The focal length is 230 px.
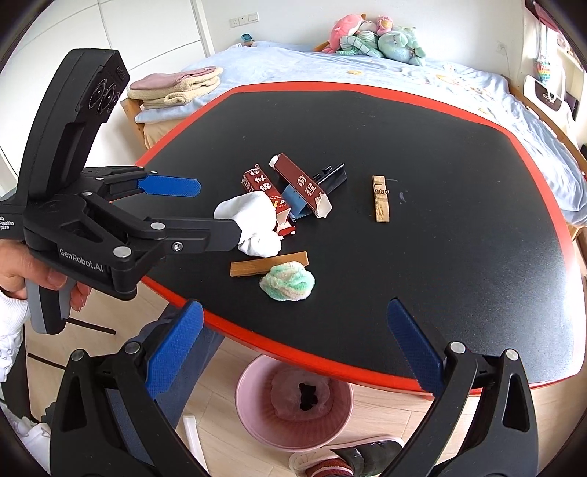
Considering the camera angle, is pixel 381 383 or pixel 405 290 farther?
pixel 405 290

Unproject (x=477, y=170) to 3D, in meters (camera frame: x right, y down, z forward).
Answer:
(0.242, -0.089, 0.213)

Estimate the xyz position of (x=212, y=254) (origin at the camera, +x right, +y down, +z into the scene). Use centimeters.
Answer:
(-7.0, 1.4, 18.7)

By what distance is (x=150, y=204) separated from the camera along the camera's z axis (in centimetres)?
24.6

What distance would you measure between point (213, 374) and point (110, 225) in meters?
0.610

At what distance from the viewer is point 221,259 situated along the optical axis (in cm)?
18.3

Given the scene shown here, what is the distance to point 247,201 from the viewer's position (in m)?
0.164

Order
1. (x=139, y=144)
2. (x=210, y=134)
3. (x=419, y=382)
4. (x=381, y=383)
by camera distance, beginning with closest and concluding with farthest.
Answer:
(x=419, y=382) → (x=381, y=383) → (x=210, y=134) → (x=139, y=144)

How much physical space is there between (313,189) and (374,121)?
0.204 metres

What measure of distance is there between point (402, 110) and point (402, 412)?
686 millimetres

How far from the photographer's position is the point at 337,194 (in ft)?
0.690

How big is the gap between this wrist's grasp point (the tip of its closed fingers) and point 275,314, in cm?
3.0

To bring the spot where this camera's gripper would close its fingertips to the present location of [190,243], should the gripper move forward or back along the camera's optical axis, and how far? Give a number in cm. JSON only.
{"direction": "back", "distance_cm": 3.1}

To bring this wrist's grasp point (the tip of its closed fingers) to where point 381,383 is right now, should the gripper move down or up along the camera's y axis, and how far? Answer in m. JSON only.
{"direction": "down", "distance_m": 0.055}

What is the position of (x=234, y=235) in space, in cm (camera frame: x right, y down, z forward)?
(-3.2, -0.2, 12.2)

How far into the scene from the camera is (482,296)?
0.130 meters

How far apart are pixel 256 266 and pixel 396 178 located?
0.547 feet

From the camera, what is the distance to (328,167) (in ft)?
0.744

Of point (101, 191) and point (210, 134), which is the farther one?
point (210, 134)

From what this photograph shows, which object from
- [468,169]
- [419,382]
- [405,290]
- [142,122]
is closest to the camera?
[419,382]

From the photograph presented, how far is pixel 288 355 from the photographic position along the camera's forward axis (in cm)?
13.3

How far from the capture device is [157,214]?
23.3 centimetres

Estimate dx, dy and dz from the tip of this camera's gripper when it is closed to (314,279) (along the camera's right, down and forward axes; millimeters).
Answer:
(14, -7, 34)

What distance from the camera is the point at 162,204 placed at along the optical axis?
0.241 meters

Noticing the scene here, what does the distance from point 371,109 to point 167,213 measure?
34.7cm

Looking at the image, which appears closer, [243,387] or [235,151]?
[235,151]
